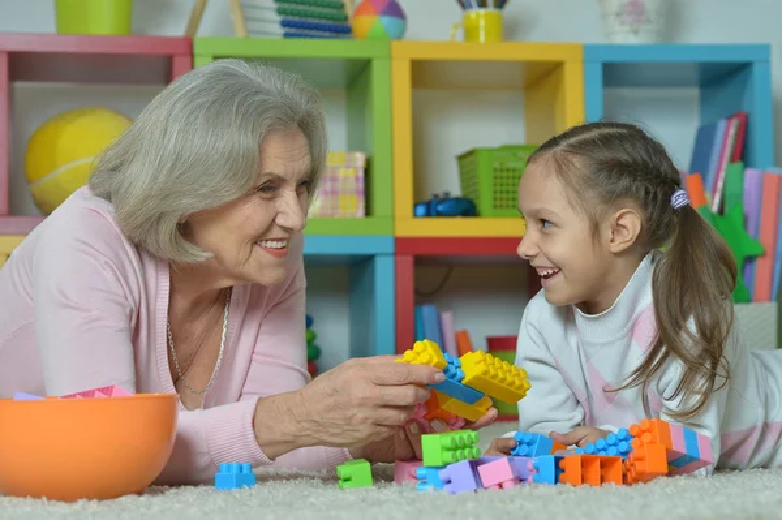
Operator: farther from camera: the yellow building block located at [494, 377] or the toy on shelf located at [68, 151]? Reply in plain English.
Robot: The toy on shelf is the more distant one.
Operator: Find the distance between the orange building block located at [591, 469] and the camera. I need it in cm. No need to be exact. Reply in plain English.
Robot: 188 centimeters from the camera.
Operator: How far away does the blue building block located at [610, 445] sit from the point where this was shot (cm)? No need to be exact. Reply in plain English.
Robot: Depth: 192 centimeters.
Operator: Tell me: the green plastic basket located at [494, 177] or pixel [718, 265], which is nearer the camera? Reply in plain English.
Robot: Pixel [718, 265] is nearer.
